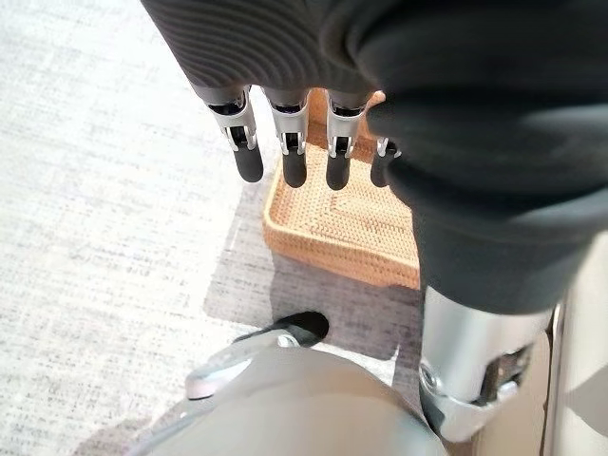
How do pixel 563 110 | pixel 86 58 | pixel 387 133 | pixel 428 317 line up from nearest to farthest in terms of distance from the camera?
pixel 563 110 < pixel 387 133 < pixel 428 317 < pixel 86 58

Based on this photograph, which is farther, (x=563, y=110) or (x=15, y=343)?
(x=15, y=343)

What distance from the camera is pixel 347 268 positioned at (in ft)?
1.758

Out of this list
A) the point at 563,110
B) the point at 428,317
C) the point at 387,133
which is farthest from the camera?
the point at 428,317

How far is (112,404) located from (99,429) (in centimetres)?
4.1

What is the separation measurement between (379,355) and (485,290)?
1.930 feet

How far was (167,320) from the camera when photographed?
549 mm

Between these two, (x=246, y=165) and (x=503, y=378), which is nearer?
(x=503, y=378)

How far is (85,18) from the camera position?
690 millimetres

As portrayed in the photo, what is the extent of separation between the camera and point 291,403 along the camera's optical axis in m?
0.175

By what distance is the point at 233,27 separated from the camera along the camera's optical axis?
6.8 centimetres

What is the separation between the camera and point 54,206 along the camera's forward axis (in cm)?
57.0

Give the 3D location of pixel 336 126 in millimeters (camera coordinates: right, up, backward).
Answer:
(13, 60, -150)

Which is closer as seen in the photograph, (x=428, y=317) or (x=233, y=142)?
(x=428, y=317)

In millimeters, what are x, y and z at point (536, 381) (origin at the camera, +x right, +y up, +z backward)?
(312, -188, -411)

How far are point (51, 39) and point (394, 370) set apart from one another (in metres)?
1.044

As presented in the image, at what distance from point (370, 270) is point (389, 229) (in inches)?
4.15

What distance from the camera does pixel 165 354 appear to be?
1.752 feet

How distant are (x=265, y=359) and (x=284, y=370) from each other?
0.193 feet

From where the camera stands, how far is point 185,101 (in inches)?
26.60

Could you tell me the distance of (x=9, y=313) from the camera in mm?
510

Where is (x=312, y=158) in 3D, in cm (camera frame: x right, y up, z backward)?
(0.4, 16.4, -55.7)

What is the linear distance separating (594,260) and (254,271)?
0.548 metres
